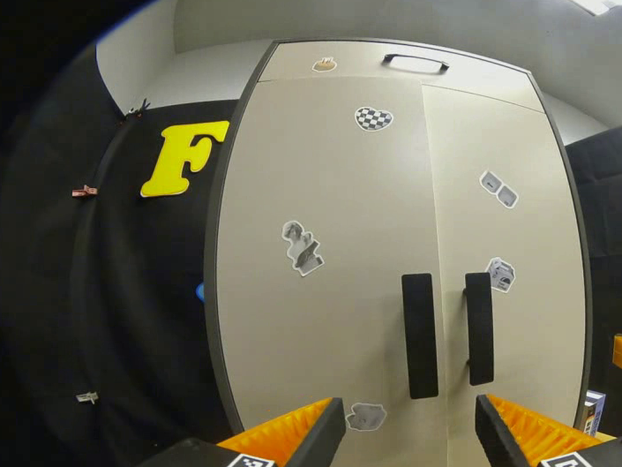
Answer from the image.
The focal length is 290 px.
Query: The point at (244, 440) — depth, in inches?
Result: 3.4
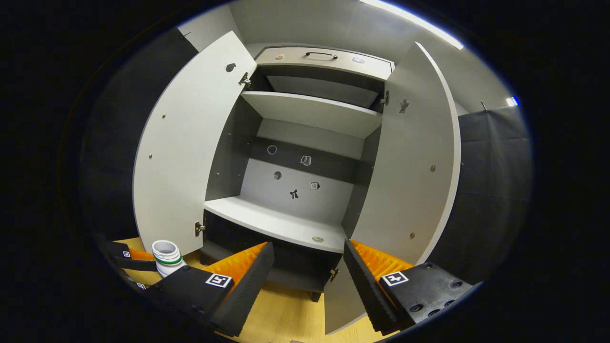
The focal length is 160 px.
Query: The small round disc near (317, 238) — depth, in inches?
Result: 16.7
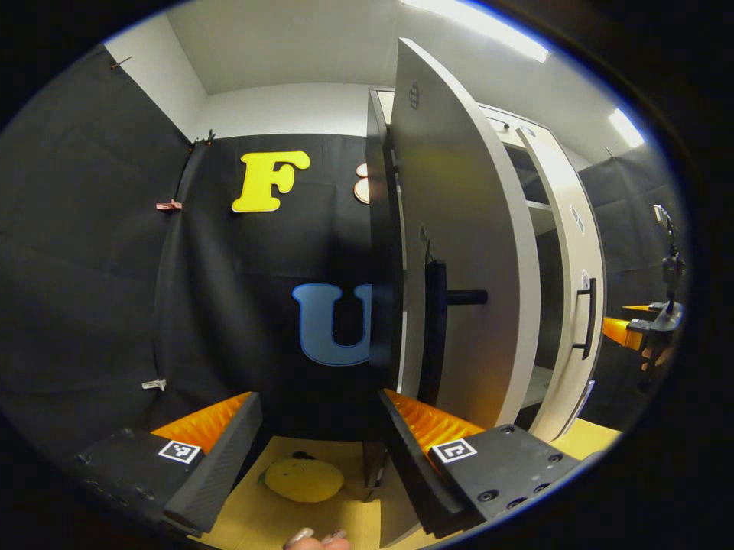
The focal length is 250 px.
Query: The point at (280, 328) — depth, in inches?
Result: 30.1
